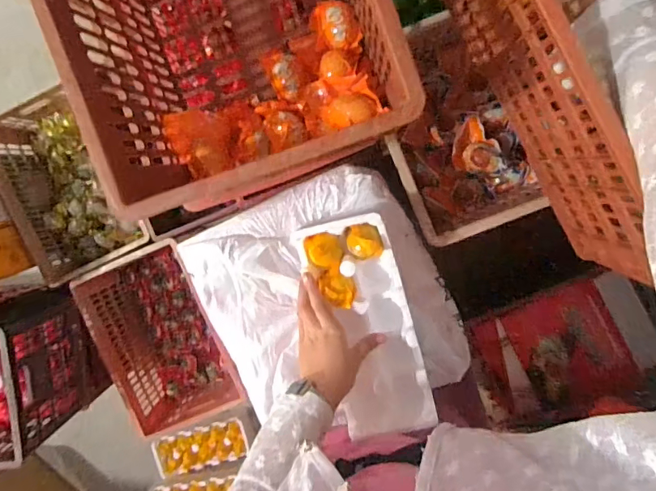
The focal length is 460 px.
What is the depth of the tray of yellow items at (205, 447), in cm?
140.6
